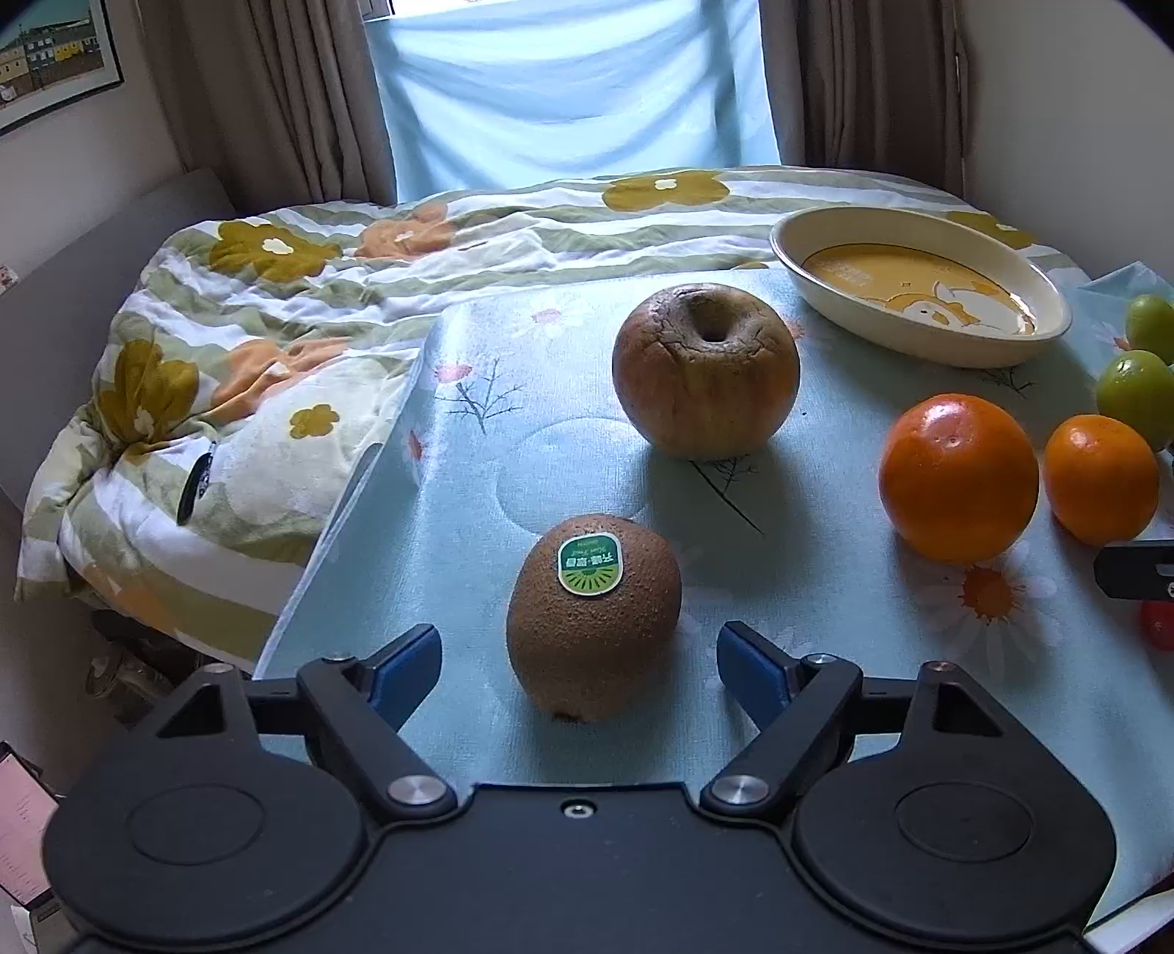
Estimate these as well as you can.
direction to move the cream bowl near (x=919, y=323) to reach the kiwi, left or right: left
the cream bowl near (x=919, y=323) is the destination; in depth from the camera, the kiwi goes farther
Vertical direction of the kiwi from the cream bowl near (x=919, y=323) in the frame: down
